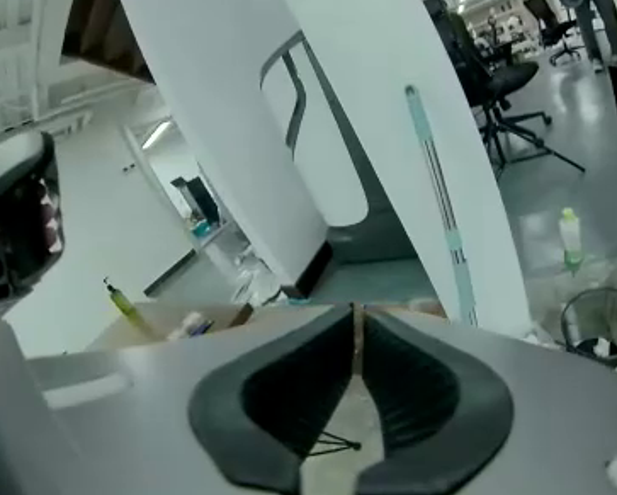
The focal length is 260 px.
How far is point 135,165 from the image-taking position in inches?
126.43

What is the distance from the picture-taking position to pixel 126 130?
3086 millimetres

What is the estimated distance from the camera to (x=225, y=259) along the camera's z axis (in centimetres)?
285.3

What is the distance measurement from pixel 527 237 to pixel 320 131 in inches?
36.11

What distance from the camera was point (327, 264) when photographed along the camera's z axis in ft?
4.92

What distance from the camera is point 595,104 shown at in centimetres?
93.4

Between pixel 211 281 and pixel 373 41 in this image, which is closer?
pixel 373 41

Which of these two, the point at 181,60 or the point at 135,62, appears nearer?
the point at 181,60

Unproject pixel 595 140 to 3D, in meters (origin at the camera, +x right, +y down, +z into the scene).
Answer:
(1.545, -0.478, 0.776)

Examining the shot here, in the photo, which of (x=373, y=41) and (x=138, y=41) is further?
(x=138, y=41)

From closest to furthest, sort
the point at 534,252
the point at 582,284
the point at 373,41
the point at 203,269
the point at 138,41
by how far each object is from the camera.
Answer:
the point at 373,41
the point at 582,284
the point at 534,252
the point at 138,41
the point at 203,269

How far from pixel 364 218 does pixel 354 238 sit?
148mm

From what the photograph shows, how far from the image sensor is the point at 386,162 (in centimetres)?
44.4

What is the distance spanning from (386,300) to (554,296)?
0.61 metres

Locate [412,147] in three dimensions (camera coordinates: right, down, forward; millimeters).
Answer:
(181, -172, 400)

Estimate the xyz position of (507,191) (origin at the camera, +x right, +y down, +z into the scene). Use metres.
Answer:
(0.980, -0.233, 1.016)

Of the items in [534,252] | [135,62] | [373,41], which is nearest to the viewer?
[373,41]

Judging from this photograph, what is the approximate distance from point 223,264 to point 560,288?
2.73 m

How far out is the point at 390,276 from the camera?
1.12 metres

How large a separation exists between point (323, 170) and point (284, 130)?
0.26 meters

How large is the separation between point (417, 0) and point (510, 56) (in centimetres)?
169.1

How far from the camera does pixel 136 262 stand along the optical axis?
3.19 m

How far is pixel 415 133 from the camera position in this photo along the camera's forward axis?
1.248 feet
